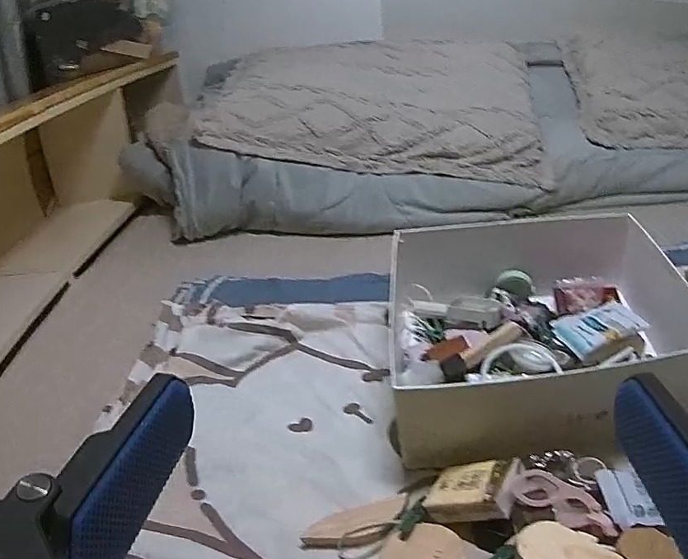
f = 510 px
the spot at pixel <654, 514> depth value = 310 mm
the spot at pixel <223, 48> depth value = 1240 mm
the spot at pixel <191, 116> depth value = 952 mm
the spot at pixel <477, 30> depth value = 1123 mm
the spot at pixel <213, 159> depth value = 891 mm
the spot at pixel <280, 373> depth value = 584 mm
